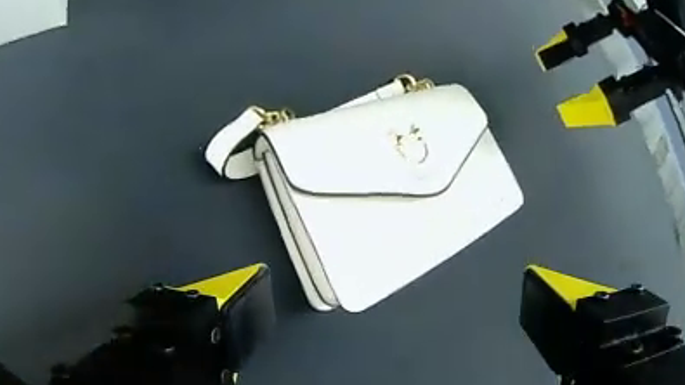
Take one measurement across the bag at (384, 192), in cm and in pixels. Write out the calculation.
True span ≈ 13.7 cm
Edges: (328, 111), (435, 266)
Span in the image = √((435 − 328)² + (266 − 111)²) = 188 px
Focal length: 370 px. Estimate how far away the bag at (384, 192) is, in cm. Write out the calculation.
Distance = focal length × true span / span in the image = 370 × 13.7 / 188 = 27.0 cm
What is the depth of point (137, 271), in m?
0.200
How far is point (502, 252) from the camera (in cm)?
36.9
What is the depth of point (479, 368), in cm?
30.7
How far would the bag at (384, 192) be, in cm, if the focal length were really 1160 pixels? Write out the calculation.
Distance = focal length × true span / span in the image = 1160 × 13.7 / 188 = 84.5 cm
